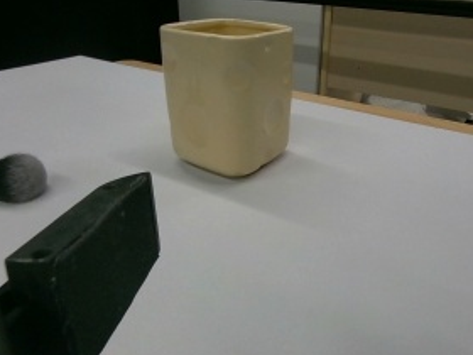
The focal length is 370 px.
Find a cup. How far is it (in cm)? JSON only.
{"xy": [225, 95], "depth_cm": 25.2}
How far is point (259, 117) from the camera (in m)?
0.27
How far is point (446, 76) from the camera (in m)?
1.35
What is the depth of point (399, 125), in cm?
41.2
